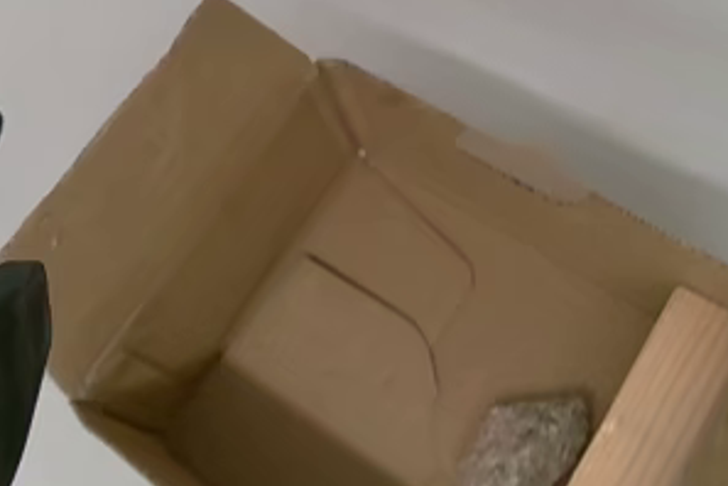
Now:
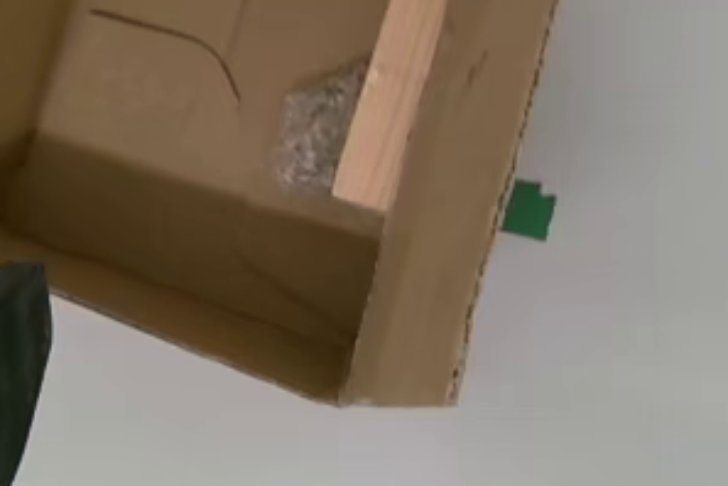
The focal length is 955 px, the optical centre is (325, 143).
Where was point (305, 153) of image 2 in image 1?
[507, 476]
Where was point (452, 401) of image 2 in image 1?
out of view
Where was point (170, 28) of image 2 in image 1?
[384, 297]
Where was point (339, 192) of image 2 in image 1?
out of view
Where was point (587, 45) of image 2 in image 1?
out of view
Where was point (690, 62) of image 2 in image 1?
out of view
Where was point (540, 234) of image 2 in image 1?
out of view
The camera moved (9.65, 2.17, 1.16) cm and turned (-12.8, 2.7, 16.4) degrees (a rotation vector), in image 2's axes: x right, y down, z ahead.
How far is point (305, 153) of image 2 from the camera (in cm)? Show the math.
Match in image 1: (507, 476)
Lens distortion: small
Corrected for the turn = (507, 476) rotated by (12.8, -2.7, -16.4) degrees = (507, 197)
Parallax in x = 507 - 305 = 202 px
Pixels from centre = 507 - 325 = 182 px
Depth = (focal length * move right - pixels from centre * move ahead) / parallax = (955 * 9.65 - 182 * 1.16) / 202 = (9215.75 - 211.12) / 202 = 9004.63 / 202 = 44.6 cm
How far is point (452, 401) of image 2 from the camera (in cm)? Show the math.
Match in image 1: out of view, so can't triangulate
Estimated depth ~ 27.9 cm
